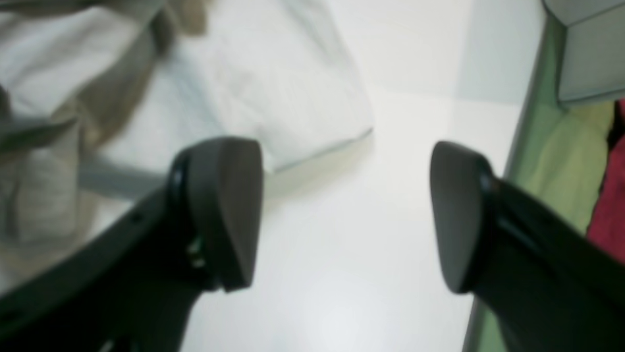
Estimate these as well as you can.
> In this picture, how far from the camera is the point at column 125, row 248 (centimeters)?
6.9 centimeters
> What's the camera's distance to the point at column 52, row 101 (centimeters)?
15.1 centimeters
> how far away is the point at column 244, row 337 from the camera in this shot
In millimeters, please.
219 millimeters
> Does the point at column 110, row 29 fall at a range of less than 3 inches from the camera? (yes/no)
no
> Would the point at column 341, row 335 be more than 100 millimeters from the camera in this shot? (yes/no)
yes
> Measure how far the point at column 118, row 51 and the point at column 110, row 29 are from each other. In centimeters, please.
0.8 centimeters
